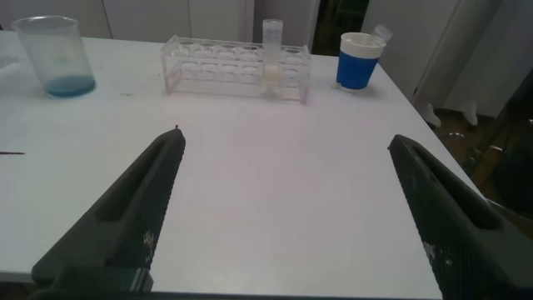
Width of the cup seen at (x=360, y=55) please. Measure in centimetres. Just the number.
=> 6.3
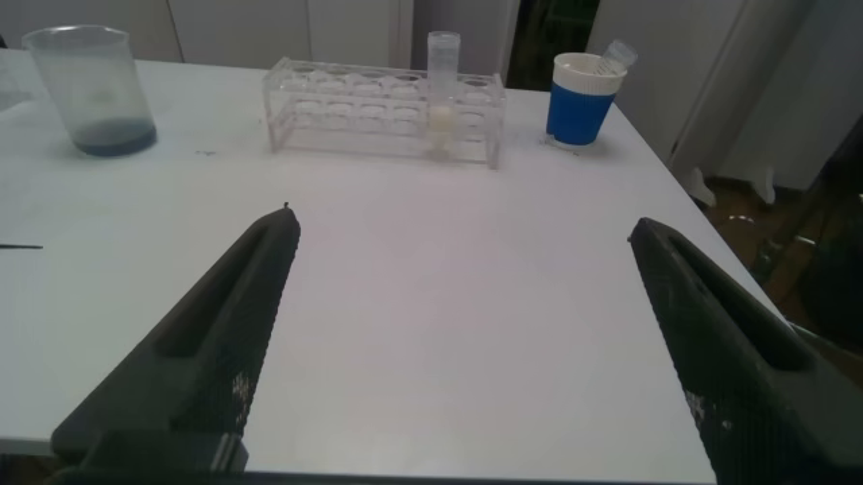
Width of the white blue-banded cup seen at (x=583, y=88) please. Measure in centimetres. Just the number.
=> 6.5
